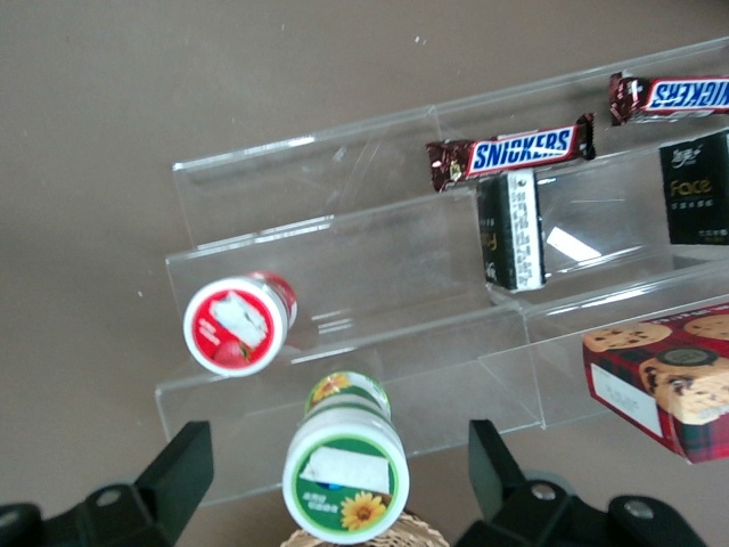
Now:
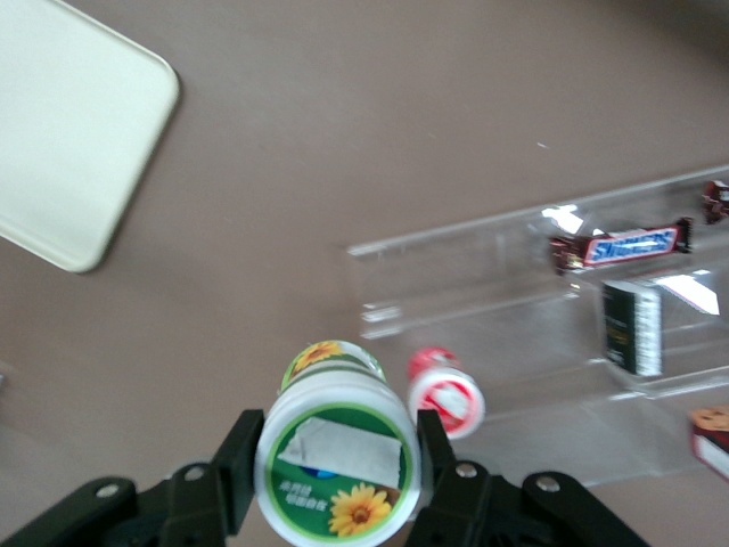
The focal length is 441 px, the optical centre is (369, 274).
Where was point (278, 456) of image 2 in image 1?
moved
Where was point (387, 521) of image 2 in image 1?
moved
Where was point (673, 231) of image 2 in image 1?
[571, 130]
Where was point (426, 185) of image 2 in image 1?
[274, 82]
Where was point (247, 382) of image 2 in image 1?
[51, 340]
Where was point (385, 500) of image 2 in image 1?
moved
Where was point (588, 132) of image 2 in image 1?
[472, 19]
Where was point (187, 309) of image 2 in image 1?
out of view
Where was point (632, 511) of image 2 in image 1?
hidden
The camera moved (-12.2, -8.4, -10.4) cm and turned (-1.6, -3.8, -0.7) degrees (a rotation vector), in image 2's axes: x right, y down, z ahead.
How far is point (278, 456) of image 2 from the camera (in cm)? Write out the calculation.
Match in image 1: it moved, so can't triangulate
Estimated depth ≈ 13.1 cm
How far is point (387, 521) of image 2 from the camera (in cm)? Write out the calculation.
Match in image 1: it moved, so can't triangulate
Estimated depth ≈ 13.5 cm
